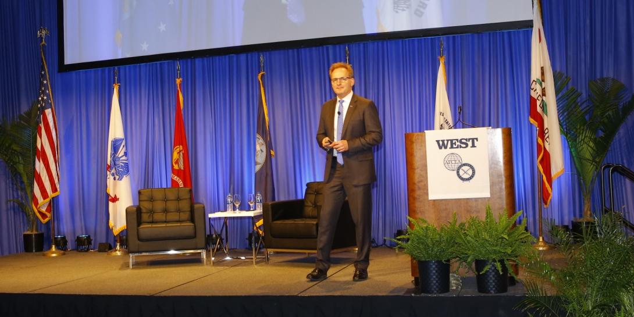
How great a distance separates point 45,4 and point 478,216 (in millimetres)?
7253

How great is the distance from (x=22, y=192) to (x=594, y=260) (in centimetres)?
760

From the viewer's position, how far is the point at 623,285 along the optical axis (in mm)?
2865

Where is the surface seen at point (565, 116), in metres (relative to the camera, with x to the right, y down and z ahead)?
(2.62, -0.45, 6.53)

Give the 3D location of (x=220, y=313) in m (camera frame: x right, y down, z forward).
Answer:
(-0.65, 1.04, 4.16)

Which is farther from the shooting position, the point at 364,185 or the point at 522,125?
the point at 522,125

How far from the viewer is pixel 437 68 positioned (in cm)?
721

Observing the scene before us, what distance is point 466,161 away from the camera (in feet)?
13.0

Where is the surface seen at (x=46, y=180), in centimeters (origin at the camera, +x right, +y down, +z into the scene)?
(-339, 28, 777)

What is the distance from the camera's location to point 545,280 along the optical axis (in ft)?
11.2

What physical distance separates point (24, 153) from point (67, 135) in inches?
27.3

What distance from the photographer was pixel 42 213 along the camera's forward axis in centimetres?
781

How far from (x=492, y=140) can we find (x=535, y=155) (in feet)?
10.4

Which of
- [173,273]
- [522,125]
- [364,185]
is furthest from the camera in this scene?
[522,125]

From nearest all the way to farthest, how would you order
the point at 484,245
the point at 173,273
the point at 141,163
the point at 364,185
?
the point at 484,245 < the point at 364,185 < the point at 173,273 < the point at 141,163

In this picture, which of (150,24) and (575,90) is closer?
(575,90)

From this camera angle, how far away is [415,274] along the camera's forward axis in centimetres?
418

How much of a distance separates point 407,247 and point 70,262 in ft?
14.7

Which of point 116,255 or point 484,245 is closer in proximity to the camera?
point 484,245

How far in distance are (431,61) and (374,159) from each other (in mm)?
1317

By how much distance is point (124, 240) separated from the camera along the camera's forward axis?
7.87m

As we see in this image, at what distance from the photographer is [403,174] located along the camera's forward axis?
726cm

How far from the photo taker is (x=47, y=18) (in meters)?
8.70
